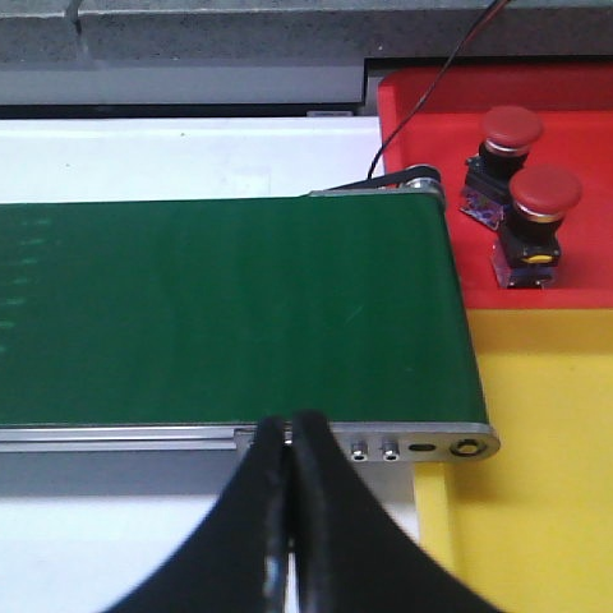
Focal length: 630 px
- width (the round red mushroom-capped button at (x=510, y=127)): 3.7 centimetres
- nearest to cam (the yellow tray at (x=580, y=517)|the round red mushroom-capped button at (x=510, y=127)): the yellow tray
